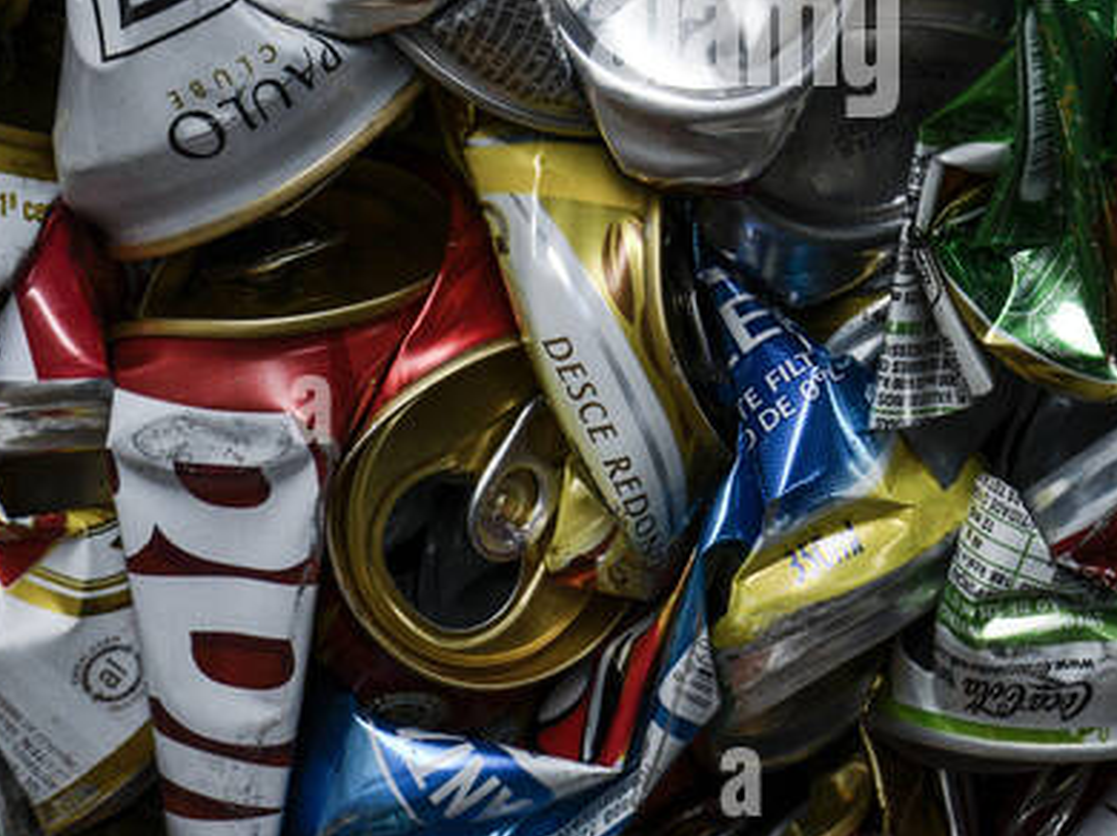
range to the gold can near <471, 531> - 711 mm
